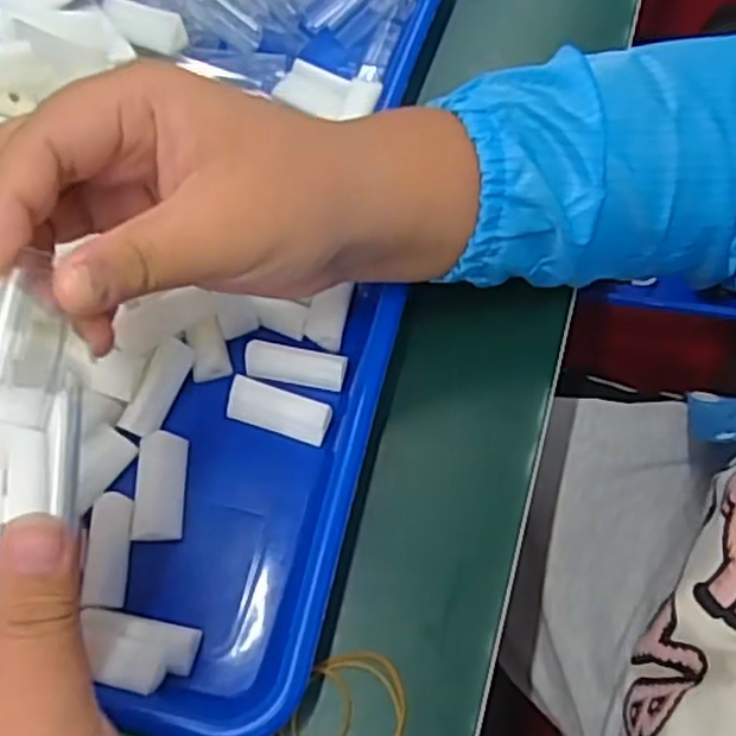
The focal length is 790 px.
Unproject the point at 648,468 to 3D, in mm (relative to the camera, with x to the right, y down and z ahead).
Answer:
(180, 64, 494)

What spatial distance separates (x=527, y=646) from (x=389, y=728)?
263 mm

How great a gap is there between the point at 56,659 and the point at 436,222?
20.6 centimetres

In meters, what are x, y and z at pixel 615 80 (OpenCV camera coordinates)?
(0.110, -0.127, 0.351)

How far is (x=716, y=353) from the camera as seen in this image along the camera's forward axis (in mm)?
750

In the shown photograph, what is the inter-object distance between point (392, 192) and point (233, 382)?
12.3cm

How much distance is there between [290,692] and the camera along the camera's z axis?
0.30 metres

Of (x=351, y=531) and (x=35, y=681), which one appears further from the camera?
(x=351, y=531)

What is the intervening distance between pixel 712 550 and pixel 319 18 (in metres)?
0.37

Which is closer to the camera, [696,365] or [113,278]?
[113,278]

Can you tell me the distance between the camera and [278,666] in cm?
30.8

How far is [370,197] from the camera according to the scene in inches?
11.57

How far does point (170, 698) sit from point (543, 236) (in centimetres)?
24.0

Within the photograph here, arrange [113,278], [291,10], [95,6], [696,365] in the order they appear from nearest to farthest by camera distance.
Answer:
[113,278] < [95,6] < [291,10] < [696,365]

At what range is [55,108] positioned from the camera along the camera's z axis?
0.805 feet

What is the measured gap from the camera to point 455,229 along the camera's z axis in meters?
0.32

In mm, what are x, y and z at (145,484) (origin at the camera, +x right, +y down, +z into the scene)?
(-96, 51, 340)

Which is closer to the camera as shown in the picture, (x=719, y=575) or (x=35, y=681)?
(x=35, y=681)

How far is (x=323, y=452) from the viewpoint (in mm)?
358

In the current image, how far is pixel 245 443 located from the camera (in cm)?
35.6

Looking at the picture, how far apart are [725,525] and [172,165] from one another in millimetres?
233

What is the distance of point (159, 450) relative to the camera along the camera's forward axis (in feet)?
1.13

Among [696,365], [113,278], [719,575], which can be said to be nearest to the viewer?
[113,278]
